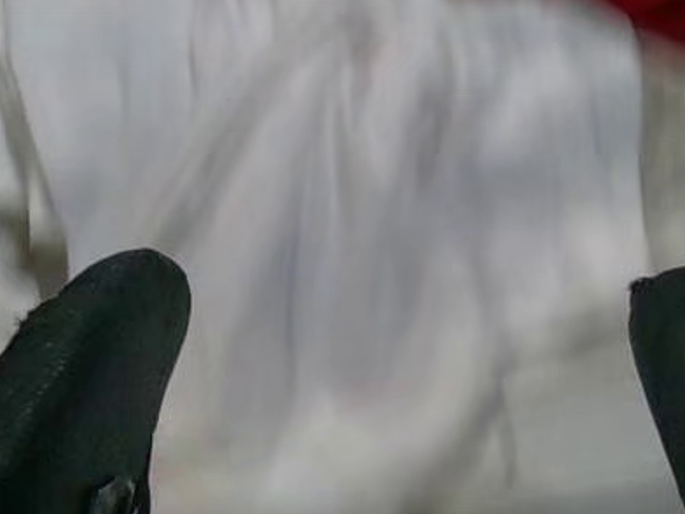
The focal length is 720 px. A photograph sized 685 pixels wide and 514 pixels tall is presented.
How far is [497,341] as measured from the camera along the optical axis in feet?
0.628

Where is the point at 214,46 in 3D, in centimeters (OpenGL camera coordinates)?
(-3.8, 6.2, -20.9)

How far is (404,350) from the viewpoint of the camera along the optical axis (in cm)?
18.0

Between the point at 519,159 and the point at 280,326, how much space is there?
8.6 cm

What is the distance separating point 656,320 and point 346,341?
0.093m

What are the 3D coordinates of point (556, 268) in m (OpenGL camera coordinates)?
(0.060, -0.003, -0.199)

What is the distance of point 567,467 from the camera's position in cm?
16.5

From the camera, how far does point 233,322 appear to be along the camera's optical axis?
16.9 centimetres

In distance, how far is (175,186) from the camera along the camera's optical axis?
0.179 meters

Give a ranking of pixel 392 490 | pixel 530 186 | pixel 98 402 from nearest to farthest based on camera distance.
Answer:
pixel 98 402 < pixel 392 490 < pixel 530 186

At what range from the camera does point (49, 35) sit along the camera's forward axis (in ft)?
0.703

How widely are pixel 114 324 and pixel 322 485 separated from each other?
0.098 metres

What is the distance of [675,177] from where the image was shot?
20.2 cm

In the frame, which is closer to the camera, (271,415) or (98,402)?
(98,402)

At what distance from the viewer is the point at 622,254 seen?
197 millimetres

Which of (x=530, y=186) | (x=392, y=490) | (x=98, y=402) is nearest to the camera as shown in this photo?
(x=98, y=402)

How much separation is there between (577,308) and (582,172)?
4.3cm

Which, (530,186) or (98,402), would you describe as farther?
(530,186)

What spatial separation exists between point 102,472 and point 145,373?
16mm

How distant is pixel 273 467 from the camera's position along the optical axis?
16.4 centimetres

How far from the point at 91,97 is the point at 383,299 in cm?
10.1

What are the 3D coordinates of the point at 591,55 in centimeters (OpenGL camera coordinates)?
(7.7, 6.3, -21.9)

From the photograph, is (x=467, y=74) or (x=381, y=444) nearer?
(x=381, y=444)
